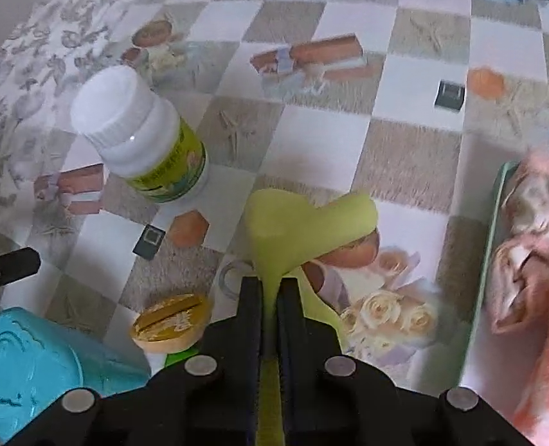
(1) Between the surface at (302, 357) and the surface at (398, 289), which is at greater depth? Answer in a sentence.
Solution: Of the surface at (302, 357) and the surface at (398, 289), the camera is farther from the surface at (398, 289).
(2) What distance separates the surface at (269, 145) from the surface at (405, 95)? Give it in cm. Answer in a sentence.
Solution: From the surface at (269, 145) to the surface at (405, 95) it is 10.8 centimeters.
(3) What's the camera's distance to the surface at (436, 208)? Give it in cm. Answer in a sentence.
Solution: Looking through the camera, the surface at (436, 208) is about 23.3 centimeters away.
